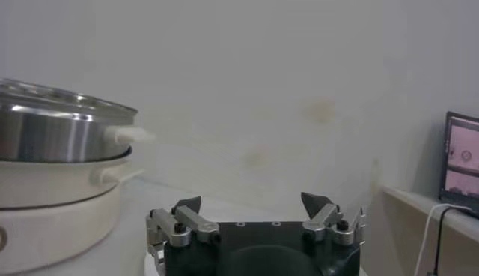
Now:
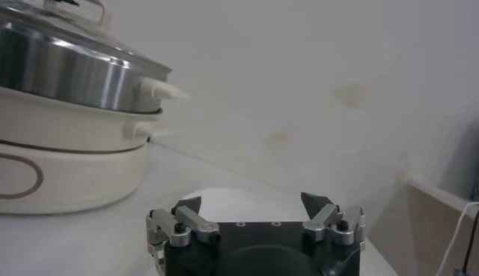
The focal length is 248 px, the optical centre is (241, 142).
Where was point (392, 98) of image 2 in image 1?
[357, 112]
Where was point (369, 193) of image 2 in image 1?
[347, 203]
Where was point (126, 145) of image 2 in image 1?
[94, 192]
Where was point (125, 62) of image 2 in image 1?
[87, 116]
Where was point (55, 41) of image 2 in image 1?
[14, 108]
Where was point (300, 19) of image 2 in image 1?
[263, 46]
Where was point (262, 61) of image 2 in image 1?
[231, 87]
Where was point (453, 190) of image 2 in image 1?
[424, 192]
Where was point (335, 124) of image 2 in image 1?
[307, 141]
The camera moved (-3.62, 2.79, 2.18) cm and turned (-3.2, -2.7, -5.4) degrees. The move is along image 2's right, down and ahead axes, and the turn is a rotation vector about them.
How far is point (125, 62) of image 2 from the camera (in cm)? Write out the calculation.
In image 1: (87, 116)
Lens distortion: small
Corrected for the turn = (87, 116) rotated by (3.2, 2.7, 5.4) degrees = (105, 89)
Disparity in y = 89 − 62 = 27 px
Pixels from centre = 89 − 142 = -53 px
Depth = (focal length × move down − pixels from centre × move ahead) / disparity = (248 × 2.79 − (-53) × 2.18) / 27 = (691.92 − (-115.54)) / 27 = 807.46 / 27 = 29.9 cm
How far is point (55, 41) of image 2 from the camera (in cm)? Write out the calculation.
In image 1: (14, 108)
Lens distortion: small
Corrected for the turn = (14, 108) rotated by (3.2, 2.7, 5.4) degrees = (37, 75)
Disparity in y = 75 − 41 = 34 px
Pixels from centre = 75 − 142 = -67 px
Depth = (focal length × move down − pixels from centre × move ahead) / disparity = (248 × 2.79 − (-67) × 2.18) / 34 = (691.92 − (-146.06)) / 34 = 837.98 / 34 = 24.6 cm
